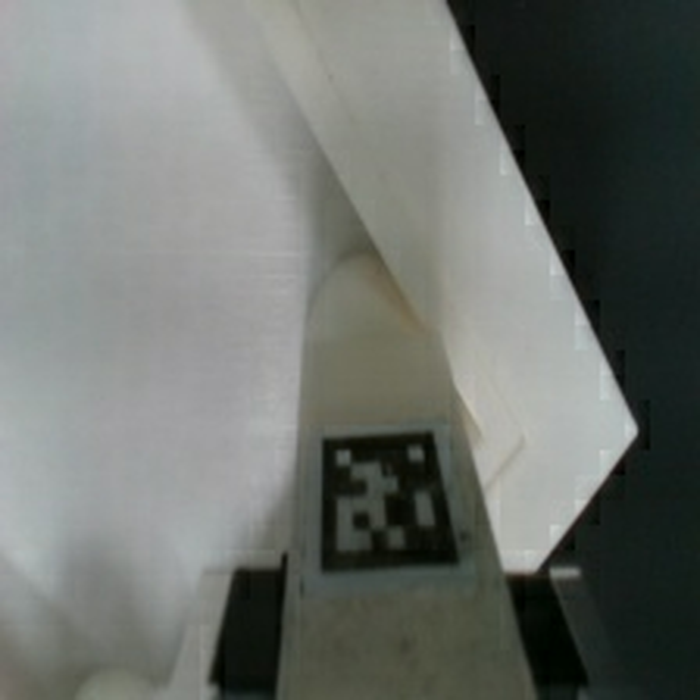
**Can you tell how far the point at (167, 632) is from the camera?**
0.162 meters from the camera.

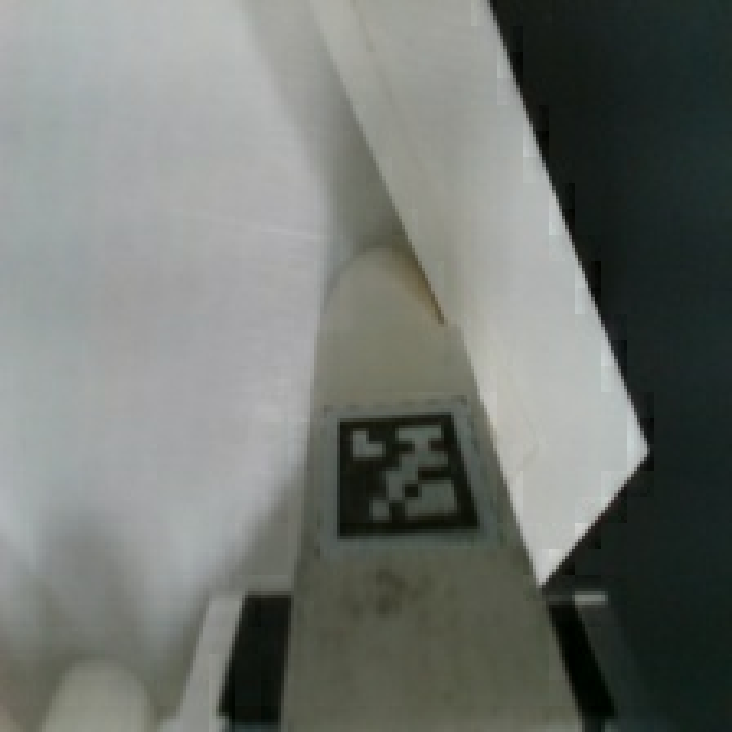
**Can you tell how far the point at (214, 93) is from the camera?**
0.126 meters from the camera.

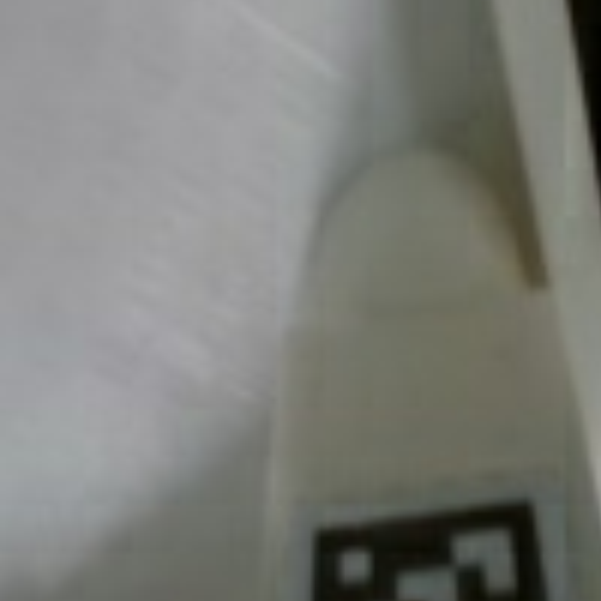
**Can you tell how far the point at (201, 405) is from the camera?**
0.139 meters from the camera.

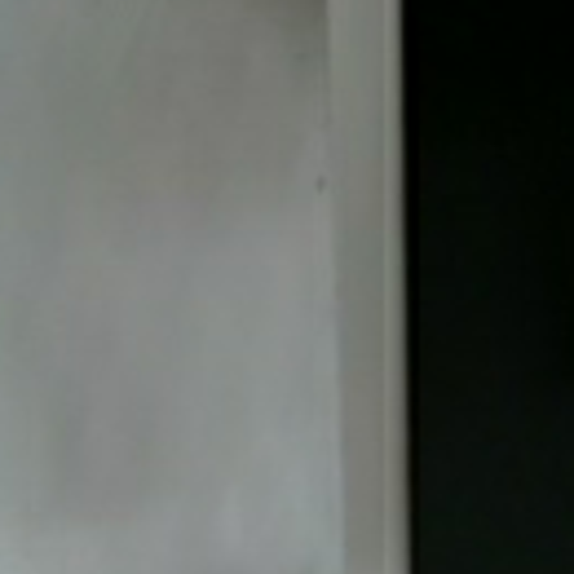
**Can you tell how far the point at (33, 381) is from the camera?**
0.108 meters from the camera.

